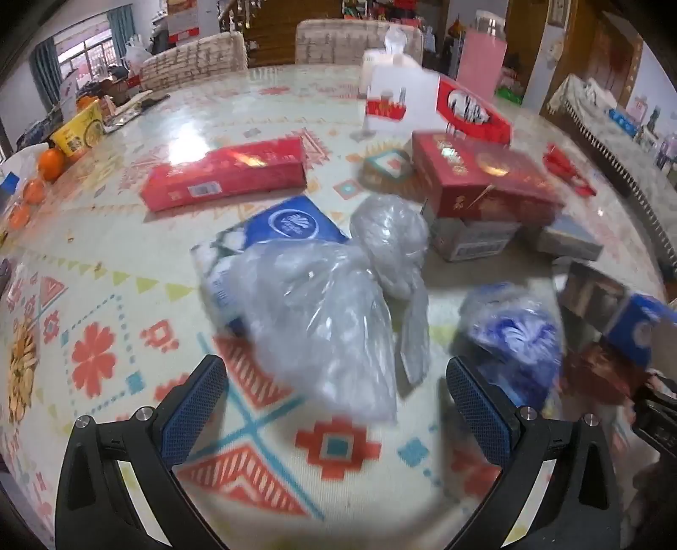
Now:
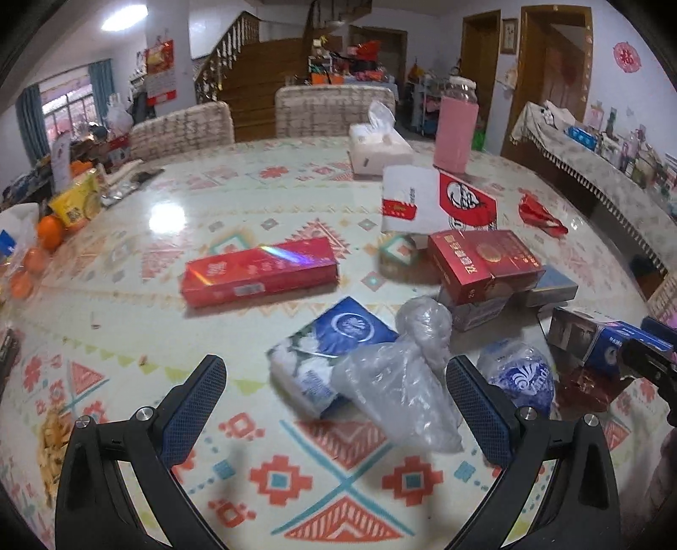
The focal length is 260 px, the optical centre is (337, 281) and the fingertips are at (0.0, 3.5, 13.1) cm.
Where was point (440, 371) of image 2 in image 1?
[400, 300]
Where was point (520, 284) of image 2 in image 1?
[530, 216]
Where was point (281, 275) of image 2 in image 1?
[237, 173]
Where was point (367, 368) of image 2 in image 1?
[282, 269]
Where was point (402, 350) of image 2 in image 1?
[337, 253]
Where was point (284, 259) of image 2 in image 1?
[245, 157]
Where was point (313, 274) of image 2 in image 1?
[274, 174]
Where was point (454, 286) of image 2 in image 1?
[435, 189]
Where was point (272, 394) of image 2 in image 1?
[197, 301]
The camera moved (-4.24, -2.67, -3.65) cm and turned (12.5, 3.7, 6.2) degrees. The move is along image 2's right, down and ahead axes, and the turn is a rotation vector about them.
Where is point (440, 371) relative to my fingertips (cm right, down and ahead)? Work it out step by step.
Same point in image 1: (400, 300)
Lens distortion: too large to triangulate
Depth by eye ≈ 14.7 cm
Right of the camera ≈ 6.5 cm
Down from the camera ≈ 5.6 cm
From the fingertips = (right, down, depth) - fingertips = (6.5, 5.6, 14.7) - (0.0, 3.5, 13.1) = (6.5, 2.1, 1.6) cm
Between the fingers? no
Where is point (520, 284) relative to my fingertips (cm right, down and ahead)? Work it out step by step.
Same point in image 1: (530, 216)
Lens distortion: too large to triangulate
Depth by eye ≈ 16.5 cm
Right of the camera ≈ 14.2 cm
Down from the camera ≈ 0.3 cm
From the fingertips = (right, down, depth) - fingertips = (14.2, 0.3, 16.5) - (0.0, 3.5, 13.1) = (14.2, -3.2, 3.4) cm
Between the fingers? no
